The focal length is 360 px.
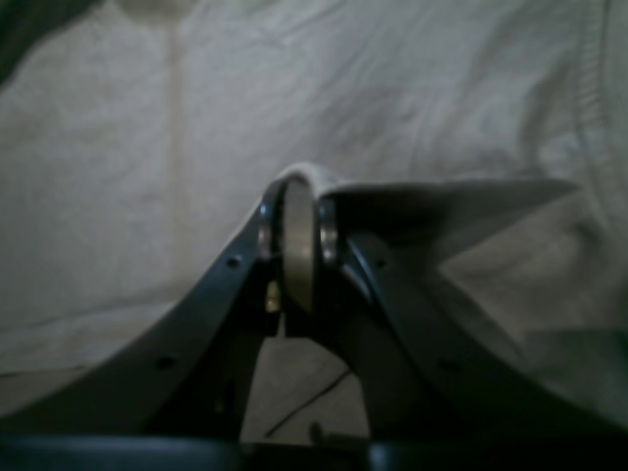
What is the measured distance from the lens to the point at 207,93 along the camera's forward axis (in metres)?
0.259

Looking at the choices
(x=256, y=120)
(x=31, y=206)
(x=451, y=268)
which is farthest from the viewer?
(x=31, y=206)

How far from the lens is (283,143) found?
0.734 feet

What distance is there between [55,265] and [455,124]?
33.7cm

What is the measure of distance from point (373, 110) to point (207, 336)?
17.2 centimetres

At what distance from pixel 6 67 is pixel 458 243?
1.696 feet

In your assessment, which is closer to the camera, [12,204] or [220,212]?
[220,212]

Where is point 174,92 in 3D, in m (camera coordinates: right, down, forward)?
(-0.108, -0.111, 0.274)

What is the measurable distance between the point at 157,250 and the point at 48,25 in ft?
1.000

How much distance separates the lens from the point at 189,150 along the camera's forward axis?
10.19 inches

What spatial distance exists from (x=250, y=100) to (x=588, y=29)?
7.23 inches

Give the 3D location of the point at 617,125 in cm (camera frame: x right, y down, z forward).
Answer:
(12.8, -4.7, 15.3)

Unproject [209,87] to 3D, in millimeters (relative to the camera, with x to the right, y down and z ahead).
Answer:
(-76, -107, 259)

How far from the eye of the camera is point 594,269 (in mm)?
147

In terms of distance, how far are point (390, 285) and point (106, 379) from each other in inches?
2.10

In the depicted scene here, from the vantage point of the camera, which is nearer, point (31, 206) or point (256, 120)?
point (256, 120)

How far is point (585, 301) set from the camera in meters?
0.141

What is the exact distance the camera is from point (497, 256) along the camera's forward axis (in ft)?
0.482

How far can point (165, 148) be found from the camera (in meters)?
0.270

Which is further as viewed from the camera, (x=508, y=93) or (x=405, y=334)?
(x=508, y=93)

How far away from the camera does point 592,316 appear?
0.141 metres

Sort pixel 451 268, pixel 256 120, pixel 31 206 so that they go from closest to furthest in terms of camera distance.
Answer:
pixel 451 268 → pixel 256 120 → pixel 31 206

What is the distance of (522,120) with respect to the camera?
0.168 m
